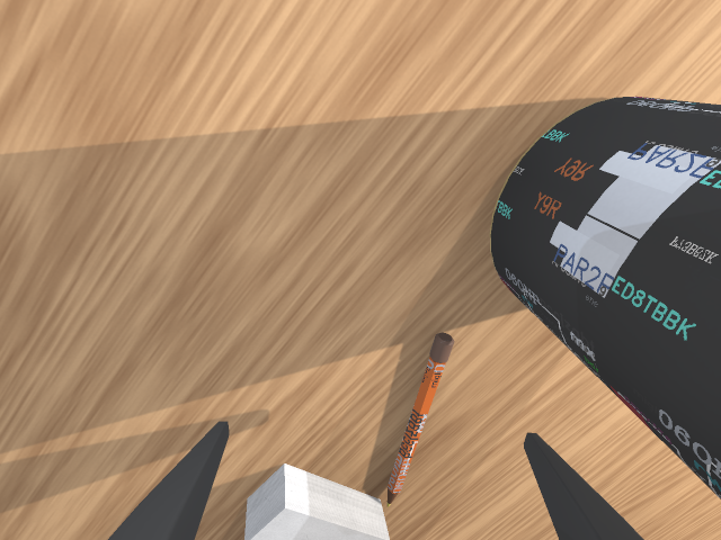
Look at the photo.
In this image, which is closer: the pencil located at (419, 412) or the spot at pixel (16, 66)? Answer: the spot at pixel (16, 66)
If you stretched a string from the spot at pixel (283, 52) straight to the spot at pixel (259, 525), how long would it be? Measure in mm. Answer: approx. 172 mm
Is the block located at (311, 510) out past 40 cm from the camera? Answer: no
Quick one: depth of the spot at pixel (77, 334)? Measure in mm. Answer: approx. 122 mm
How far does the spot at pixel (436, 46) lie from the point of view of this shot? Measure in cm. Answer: approx. 10.3 cm
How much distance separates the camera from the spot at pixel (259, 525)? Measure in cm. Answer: approx. 15.8 cm
